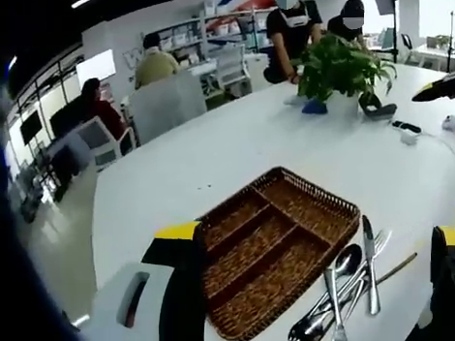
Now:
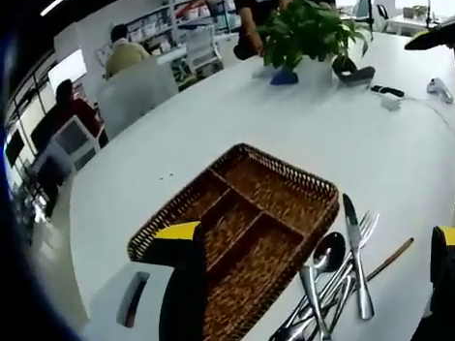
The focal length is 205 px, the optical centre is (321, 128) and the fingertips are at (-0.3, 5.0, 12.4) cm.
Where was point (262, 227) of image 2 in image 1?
[295, 236]
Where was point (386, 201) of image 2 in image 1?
[398, 222]
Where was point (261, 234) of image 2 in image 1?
[294, 243]
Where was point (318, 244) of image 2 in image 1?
[340, 253]
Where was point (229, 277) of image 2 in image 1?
[263, 276]
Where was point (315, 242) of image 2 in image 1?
[337, 251]
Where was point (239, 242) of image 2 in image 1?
[276, 247]
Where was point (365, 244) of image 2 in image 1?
[378, 255]
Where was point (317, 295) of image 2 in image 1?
[336, 293]
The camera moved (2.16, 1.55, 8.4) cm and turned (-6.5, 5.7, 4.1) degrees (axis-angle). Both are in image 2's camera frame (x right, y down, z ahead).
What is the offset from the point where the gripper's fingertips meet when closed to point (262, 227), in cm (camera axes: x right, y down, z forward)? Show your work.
Match in image 1: (295, 236)
Lens distortion: too large to triangulate
Estimated depth: about 29.1 cm
Right of the camera: about -9.4 cm
Down from the camera: about 15.7 cm
From the fingertips = (right, down, depth) - fingertips = (-9.4, 15.7, 29.1) - (-0.3, 5.0, 12.4) = (-9.1, 10.7, 16.7) cm
If I closed now, would that point be between the fingertips? no
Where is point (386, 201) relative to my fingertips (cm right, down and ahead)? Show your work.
Match in image 1: (398, 222)
Lens distortion: too large to triangulate
Estimated depth: about 34.1 cm
Right of the camera: about 11.9 cm
Down from the camera: about 13.3 cm
From the fingertips = (right, down, depth) - fingertips = (11.9, 13.3, 34.1) - (-0.3, 5.0, 12.4) = (12.2, 8.3, 21.7) cm
If I closed now, would that point be between the fingertips? no
